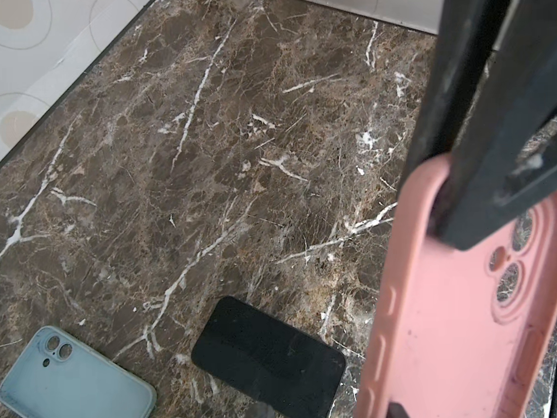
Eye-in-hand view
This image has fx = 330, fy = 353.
To lose sight of the pink case @ 457,347 as quickly as possible by panning, which way should the camera go, right or left? Left
To put the phone case @ 64,388 at the image centre by sliding the object itself, should it move left or right? Right
